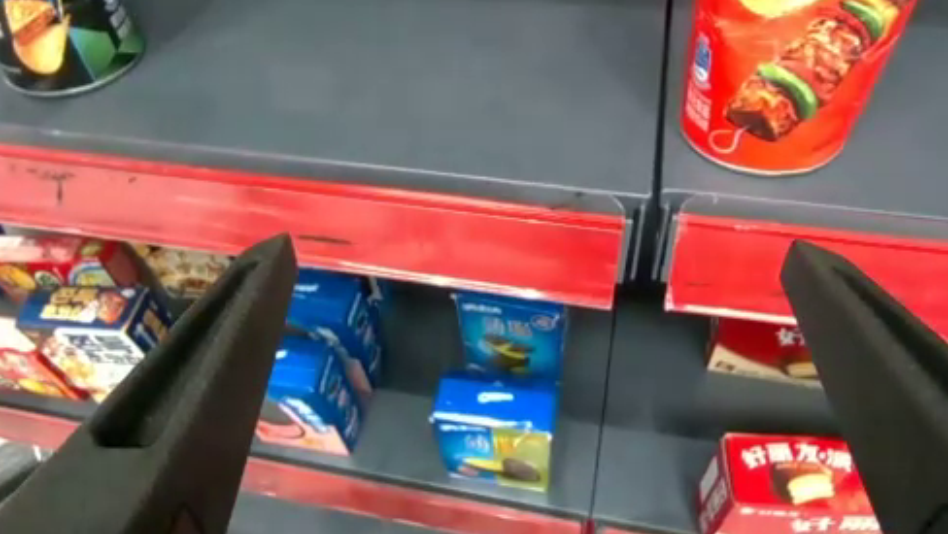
The red box at 783,500 and the cracker box at 494,414 are 21.4 cm apart.
Edge to edge, the cracker box at 494,414 spans 9.4 cm.
